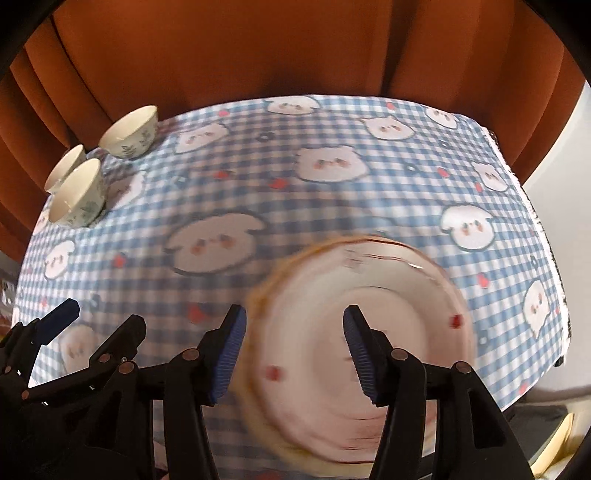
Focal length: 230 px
How far away does the counter at (369, 148) sit from the point where this was shot?
Answer:
0.312 meters
Order point (423, 116) and the plate at (406, 295) by distance to the camera: which is closest?
Answer:
the plate at (406, 295)
Along the viewing direction, how far away is point (341, 370)?
Answer:
0.160 meters
